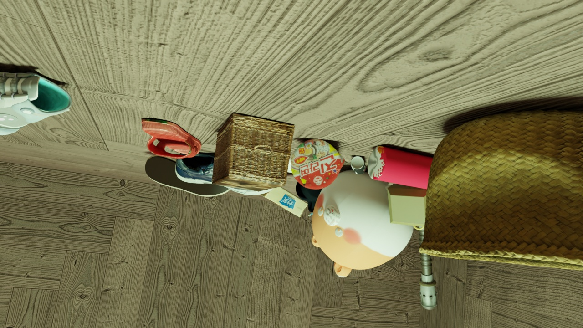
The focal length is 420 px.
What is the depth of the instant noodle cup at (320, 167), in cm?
88.3
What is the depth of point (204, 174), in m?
1.13
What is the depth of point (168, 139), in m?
0.92
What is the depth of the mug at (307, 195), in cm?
134.7
